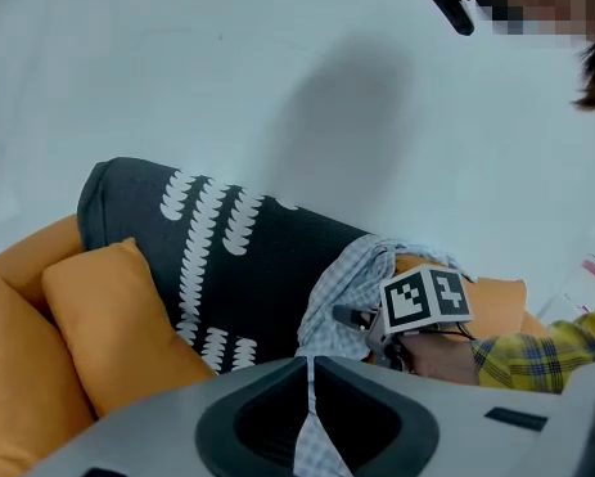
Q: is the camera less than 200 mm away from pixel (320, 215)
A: Nope
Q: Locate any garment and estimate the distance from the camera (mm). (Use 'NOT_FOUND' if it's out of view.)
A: (339, 287), 315 mm
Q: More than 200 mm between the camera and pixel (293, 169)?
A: Yep
